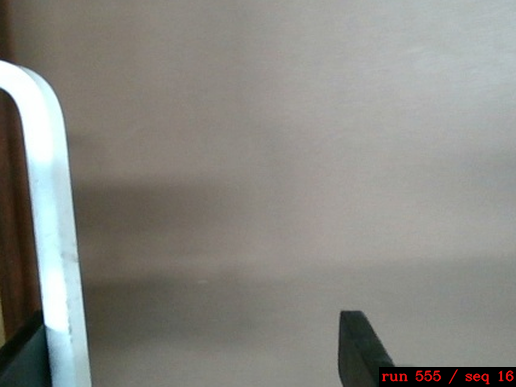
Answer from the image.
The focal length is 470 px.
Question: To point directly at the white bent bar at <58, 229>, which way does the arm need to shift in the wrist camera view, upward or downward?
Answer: I'd say up.

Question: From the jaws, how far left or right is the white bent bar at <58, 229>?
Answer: Best guess: 1.5 inches to the left.

